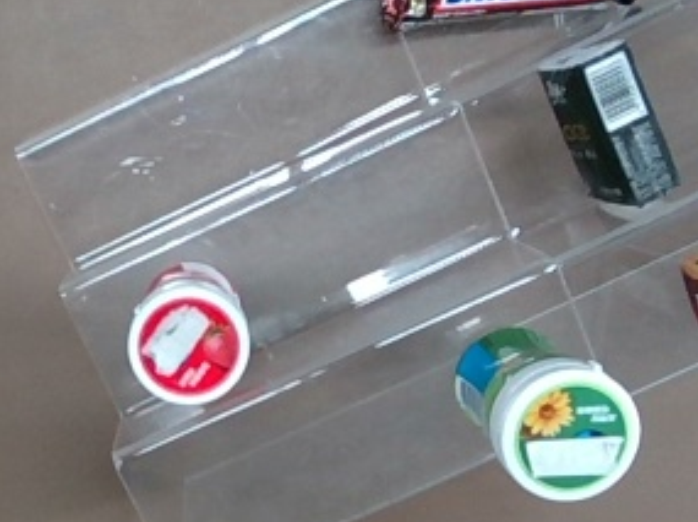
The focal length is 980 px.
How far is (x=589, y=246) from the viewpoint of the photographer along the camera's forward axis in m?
0.494

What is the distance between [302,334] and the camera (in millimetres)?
585

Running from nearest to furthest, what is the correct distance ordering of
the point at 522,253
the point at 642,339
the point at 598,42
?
1. the point at 598,42
2. the point at 642,339
3. the point at 522,253

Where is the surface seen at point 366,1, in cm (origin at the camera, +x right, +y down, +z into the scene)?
(0.9, -14.7, 56.0)

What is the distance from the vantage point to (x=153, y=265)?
1.837 ft

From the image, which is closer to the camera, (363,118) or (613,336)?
(613,336)

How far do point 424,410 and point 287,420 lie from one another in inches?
3.42

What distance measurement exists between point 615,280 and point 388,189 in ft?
0.465

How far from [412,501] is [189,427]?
0.660 feet

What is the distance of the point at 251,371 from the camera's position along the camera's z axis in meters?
0.556

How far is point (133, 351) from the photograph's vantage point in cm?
40.7

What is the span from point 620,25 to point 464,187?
119 mm

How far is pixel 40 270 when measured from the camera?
0.563 m

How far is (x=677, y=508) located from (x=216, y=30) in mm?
406

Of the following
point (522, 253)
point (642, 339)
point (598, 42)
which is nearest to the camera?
point (598, 42)

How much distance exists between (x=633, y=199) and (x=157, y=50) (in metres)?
0.267

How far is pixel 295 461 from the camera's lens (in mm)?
573

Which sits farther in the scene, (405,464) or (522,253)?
(522,253)

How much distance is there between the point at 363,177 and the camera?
580mm

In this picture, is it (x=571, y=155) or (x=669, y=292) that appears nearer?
(x=669, y=292)

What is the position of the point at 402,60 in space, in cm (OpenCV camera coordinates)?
(3.0, -11.4, 56.7)

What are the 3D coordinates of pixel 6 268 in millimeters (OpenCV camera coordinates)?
(-204, 4, 561)

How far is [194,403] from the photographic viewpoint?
0.430 metres
